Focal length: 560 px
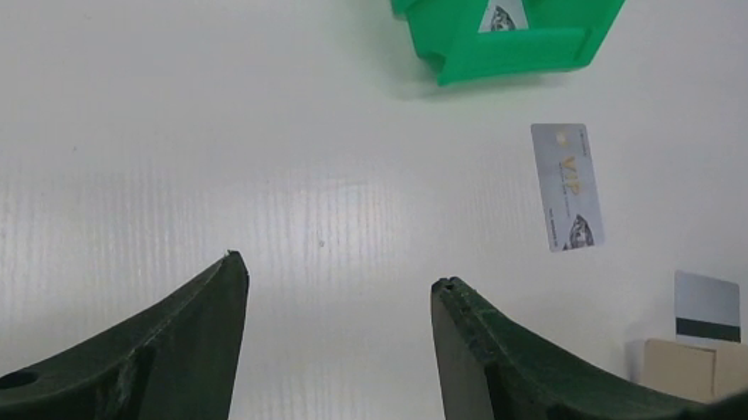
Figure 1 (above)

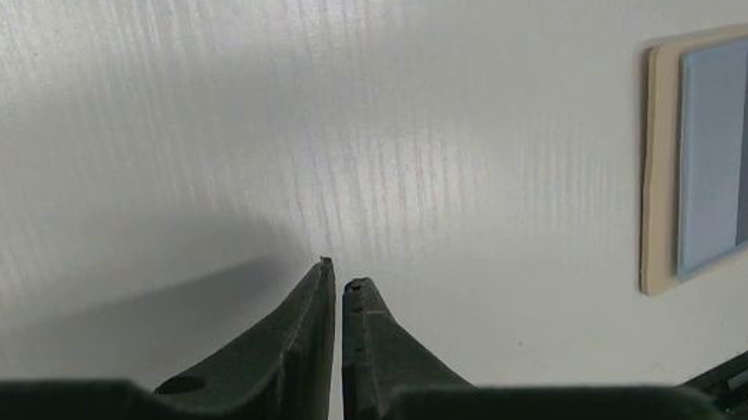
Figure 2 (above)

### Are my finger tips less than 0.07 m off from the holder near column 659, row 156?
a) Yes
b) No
b)

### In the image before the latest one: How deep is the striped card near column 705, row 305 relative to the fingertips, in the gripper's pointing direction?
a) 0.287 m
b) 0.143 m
b)

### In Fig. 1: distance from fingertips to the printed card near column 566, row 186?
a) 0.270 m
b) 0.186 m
a)

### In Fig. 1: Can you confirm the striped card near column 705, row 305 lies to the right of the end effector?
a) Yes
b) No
a)

